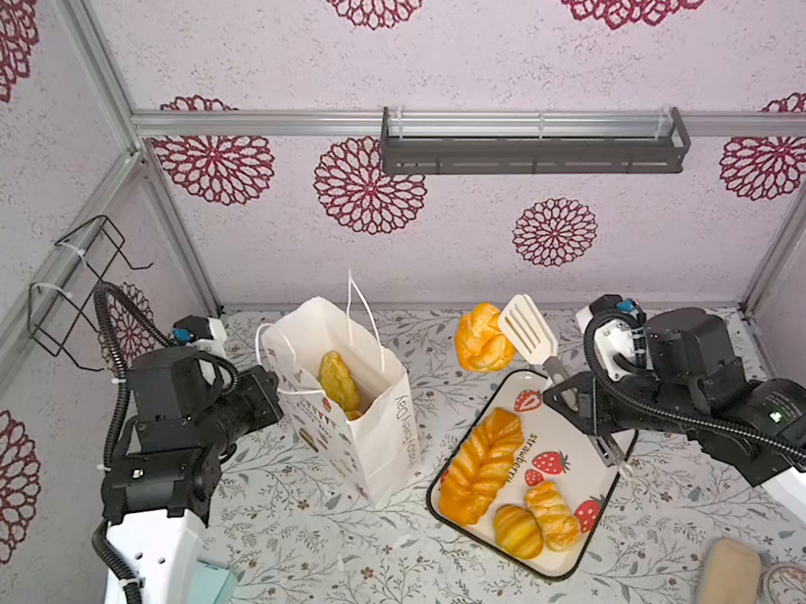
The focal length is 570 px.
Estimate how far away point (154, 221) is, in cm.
106.0
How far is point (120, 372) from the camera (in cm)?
51.2
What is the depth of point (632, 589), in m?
0.863
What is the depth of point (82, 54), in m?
0.842
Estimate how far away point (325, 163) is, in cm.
102.3
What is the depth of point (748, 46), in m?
0.872
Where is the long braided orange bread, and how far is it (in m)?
(476, 475), 0.955 m
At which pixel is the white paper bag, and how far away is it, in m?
(331, 370), 0.963 m
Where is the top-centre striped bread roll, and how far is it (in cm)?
(339, 386), 95.5 cm
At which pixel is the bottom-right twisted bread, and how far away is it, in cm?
(560, 528), 88.2 cm
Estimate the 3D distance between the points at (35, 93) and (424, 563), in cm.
85.1
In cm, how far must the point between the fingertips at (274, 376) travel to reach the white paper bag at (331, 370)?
21.9
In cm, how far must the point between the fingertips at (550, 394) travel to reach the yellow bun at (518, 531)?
28.7
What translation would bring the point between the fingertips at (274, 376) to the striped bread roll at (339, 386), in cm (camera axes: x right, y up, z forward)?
4.2, -2.2, 21.0
